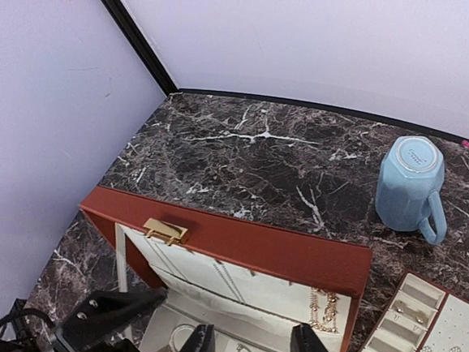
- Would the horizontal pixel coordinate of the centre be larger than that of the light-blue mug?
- No.
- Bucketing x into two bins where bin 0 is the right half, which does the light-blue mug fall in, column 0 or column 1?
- Column 0.
